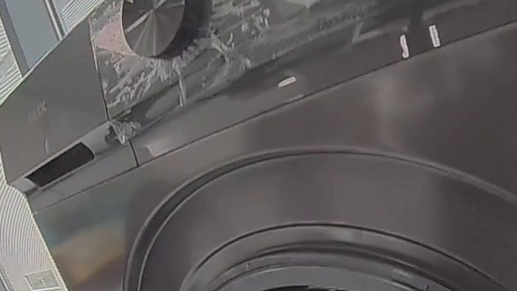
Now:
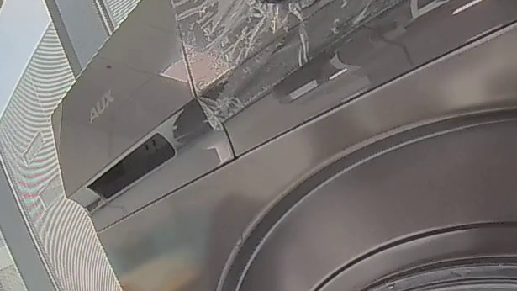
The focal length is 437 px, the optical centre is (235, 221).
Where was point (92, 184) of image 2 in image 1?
[29, 175]
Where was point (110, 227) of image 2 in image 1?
[45, 208]
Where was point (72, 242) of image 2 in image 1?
[5, 212]
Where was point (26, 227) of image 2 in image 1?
out of view
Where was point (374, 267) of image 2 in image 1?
[237, 250]
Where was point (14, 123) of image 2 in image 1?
out of view
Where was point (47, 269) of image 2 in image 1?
out of view
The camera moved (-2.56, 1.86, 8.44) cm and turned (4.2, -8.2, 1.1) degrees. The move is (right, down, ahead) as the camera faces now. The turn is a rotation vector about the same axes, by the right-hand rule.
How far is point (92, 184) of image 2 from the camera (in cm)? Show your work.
In image 1: (29, 175)
Lens distortion: too large to triangulate
Depth by eye ≈ 35.3 cm
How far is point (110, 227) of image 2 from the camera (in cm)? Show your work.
In image 1: (45, 208)
Lens distortion: too large to triangulate
Depth by eye ≈ 37.4 cm
